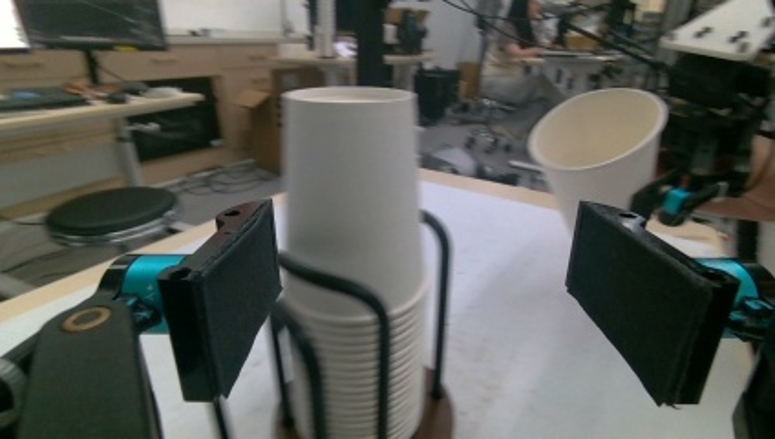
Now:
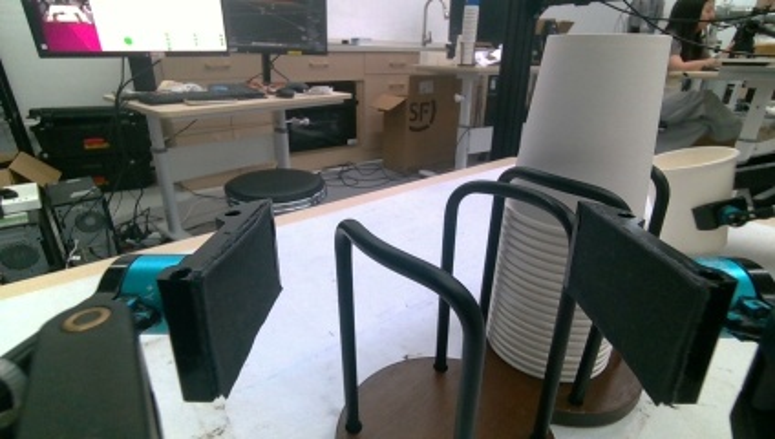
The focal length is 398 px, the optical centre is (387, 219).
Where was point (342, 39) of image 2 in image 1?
[189, 30]
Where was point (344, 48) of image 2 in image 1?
[192, 40]
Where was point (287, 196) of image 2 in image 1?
[130, 221]
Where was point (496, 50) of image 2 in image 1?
[354, 42]
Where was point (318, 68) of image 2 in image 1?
[163, 64]
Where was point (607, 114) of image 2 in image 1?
[356, 191]
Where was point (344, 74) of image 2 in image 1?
[196, 69]
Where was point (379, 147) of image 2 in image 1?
[248, 146]
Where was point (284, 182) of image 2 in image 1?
[125, 204]
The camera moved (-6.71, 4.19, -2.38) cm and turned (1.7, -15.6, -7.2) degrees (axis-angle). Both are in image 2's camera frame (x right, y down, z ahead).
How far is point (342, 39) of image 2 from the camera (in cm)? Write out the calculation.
Match in image 1: (189, 30)
Lens distortion: small
Without the rotation = (189, 30) rotated by (-1.7, 15.6, 7.2) degrees = (333, 44)
Parallax in x = 333 - 342 = -9 px, too small to triangulate
Estimated depth: about 296.8 cm
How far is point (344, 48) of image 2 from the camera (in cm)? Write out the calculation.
Match in image 1: (192, 40)
Lens distortion: small
Without the rotation = (192, 40) rotated by (-1.7, 15.6, 7.2) degrees = (335, 53)
Parallax in x = 335 - 344 = -9 px, too small to triangulate
Estimated depth: about 271.5 cm
